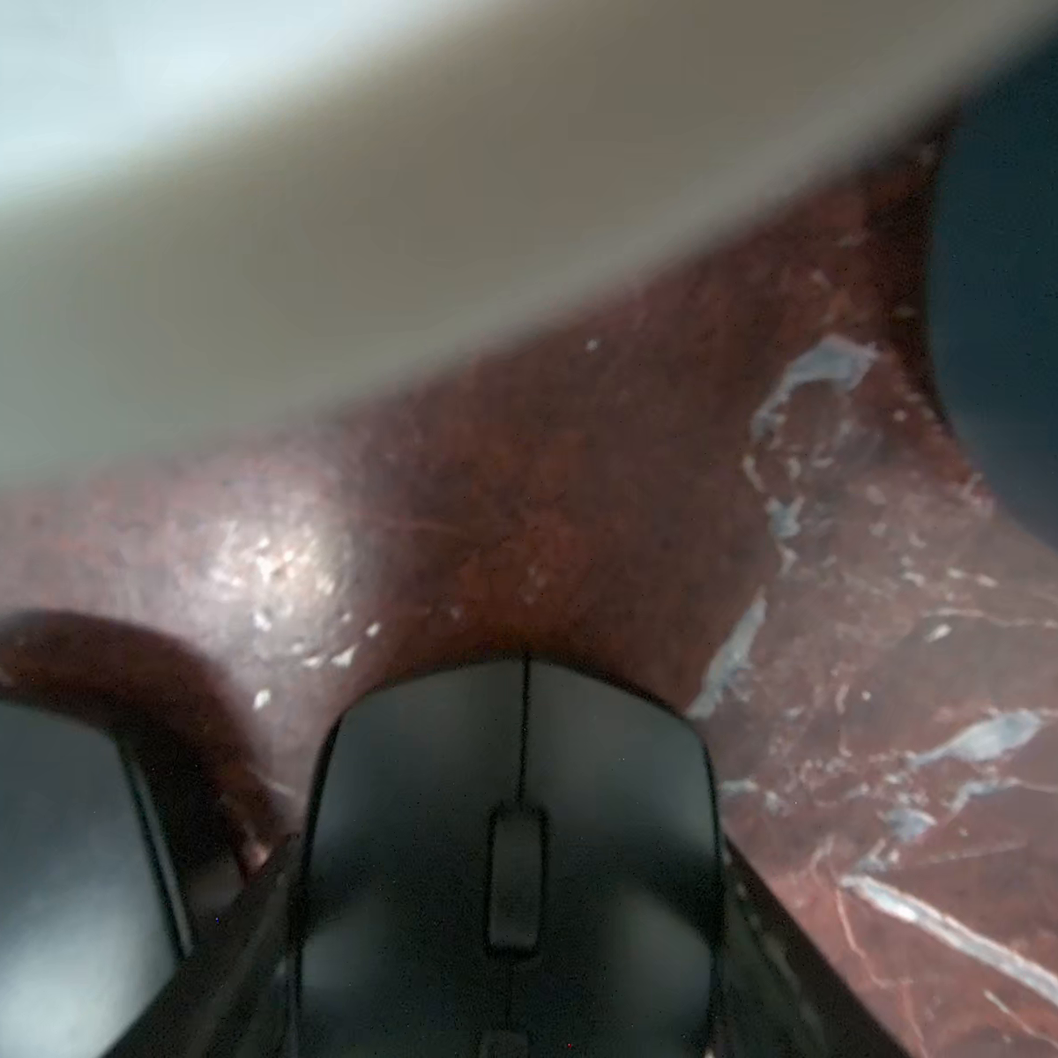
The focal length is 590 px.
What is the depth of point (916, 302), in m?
0.07
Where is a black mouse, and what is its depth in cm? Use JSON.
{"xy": [508, 894], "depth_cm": 7.4}
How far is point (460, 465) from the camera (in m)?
0.08
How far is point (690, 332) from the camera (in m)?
0.07
